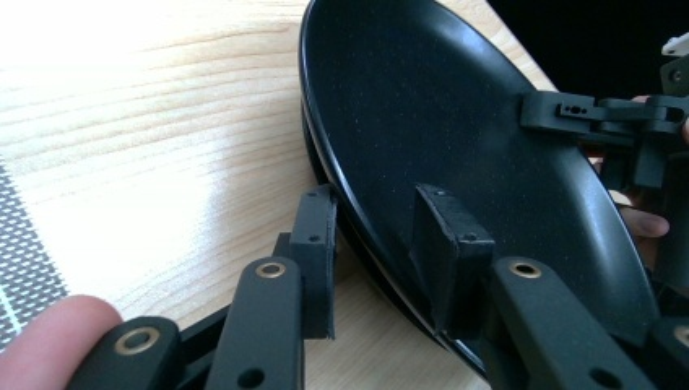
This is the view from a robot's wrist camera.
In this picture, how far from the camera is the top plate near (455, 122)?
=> The z-distance from the camera to the top plate near (455, 122) is 20.5cm.
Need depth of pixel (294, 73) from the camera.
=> The estimated depth of pixel (294, 73) from the camera is 19.6cm.
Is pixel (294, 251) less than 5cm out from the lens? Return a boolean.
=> False
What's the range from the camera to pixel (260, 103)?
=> The distance between the lens and pixel (260, 103) is 17.4cm.
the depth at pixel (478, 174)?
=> The camera sees pixel (478, 174) at a depth of 19.6cm.
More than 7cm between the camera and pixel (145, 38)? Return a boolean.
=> True
